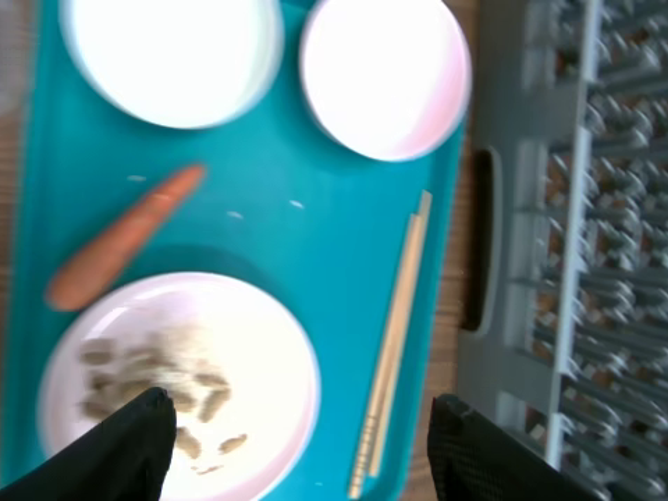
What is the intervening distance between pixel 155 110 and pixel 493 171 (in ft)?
0.83

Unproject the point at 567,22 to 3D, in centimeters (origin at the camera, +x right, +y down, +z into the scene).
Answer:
(15.2, -14.9, 30.5)

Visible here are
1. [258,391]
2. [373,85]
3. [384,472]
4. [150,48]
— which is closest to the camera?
[150,48]

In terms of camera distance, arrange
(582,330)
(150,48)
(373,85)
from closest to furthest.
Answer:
(150,48)
(373,85)
(582,330)

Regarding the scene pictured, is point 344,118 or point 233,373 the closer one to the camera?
point 344,118

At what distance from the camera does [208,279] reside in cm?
30.4

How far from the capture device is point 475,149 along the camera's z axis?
383 mm

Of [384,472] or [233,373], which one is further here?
[384,472]

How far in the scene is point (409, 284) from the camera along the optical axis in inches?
14.70

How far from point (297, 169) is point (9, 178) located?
0.629 feet

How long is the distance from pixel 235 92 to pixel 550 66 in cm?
21.2

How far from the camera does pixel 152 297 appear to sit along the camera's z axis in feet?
0.98

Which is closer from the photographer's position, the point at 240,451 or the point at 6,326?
the point at 6,326

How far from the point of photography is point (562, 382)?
314mm

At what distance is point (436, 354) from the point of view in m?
0.40

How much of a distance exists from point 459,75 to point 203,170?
0.19 meters

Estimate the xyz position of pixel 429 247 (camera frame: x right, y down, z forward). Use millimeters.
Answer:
(76, -3, 371)

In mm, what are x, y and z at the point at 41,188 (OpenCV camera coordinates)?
(-187, -40, 275)

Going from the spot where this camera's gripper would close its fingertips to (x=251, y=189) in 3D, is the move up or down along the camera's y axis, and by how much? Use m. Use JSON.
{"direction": "up", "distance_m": 0.078}

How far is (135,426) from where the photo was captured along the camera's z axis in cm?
7.3

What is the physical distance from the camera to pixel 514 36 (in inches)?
13.46

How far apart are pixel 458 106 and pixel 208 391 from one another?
0.26 meters

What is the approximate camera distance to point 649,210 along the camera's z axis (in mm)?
439

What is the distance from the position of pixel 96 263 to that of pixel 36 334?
0.228ft

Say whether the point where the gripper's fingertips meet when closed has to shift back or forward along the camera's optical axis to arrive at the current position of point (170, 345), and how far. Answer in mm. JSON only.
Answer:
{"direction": "forward", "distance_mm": 212}

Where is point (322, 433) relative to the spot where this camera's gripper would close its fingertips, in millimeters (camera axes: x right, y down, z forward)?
(-2, 115, 271)

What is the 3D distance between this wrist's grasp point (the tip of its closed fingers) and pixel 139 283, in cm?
22.5
